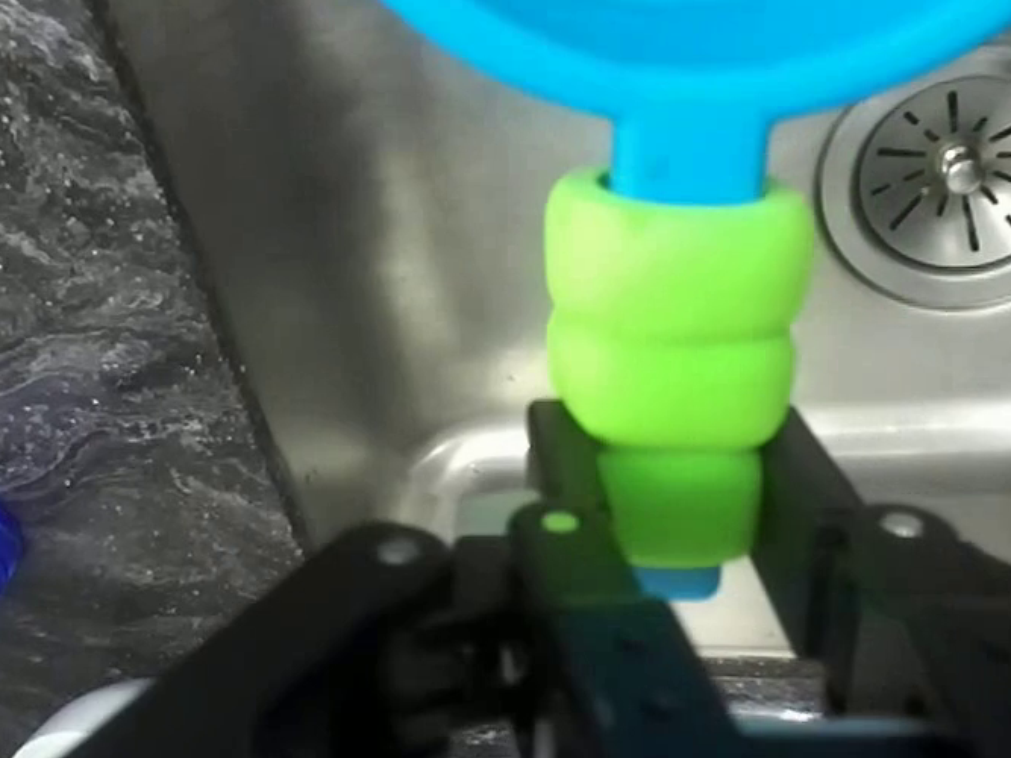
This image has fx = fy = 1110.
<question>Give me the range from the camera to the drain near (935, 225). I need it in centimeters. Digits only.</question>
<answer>47.0</answer>
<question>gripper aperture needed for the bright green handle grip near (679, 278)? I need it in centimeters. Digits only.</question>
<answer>3.3</answer>
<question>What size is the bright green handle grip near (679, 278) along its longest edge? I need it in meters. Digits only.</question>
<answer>0.051</answer>
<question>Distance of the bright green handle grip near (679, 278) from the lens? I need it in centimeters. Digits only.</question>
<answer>14.7</answer>
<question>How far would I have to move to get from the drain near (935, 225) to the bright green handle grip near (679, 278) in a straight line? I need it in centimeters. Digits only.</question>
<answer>36.7</answer>
